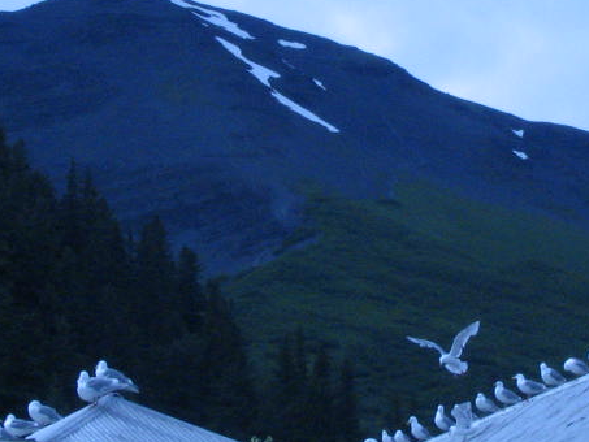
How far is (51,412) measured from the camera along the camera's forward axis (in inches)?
1119

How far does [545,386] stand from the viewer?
33796 mm

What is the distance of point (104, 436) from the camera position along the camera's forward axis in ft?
85.5

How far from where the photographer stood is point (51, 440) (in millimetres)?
25690

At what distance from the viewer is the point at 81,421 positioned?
26676 mm

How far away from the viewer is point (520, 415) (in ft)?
106

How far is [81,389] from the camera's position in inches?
1078

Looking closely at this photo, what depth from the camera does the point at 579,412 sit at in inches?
1177

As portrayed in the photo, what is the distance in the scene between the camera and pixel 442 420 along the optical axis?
115 feet
